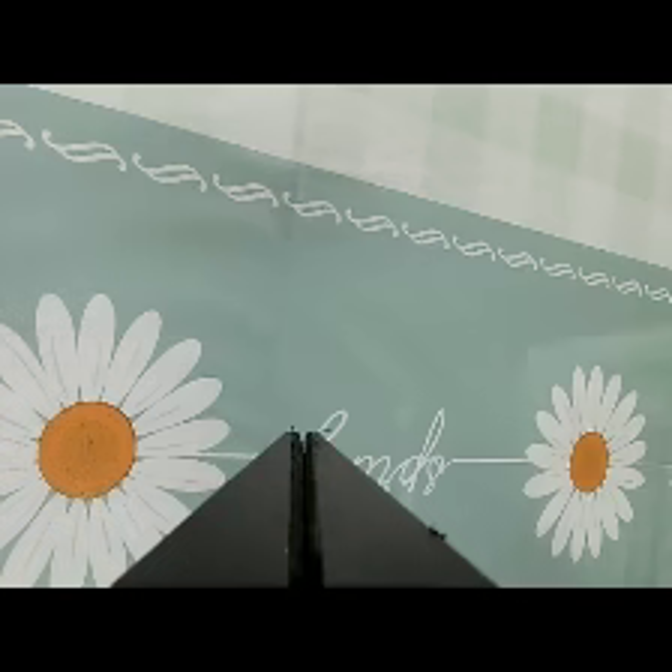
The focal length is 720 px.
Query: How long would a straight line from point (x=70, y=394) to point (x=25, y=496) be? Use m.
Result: About 0.041 m.
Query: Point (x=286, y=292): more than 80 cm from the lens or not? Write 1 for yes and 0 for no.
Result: 0
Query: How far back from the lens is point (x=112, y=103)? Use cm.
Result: About 28.1 cm.
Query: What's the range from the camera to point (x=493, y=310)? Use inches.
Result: About 15.9 in.
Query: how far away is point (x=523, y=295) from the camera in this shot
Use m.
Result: About 0.417 m.
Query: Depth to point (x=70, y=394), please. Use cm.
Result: About 27.6 cm.
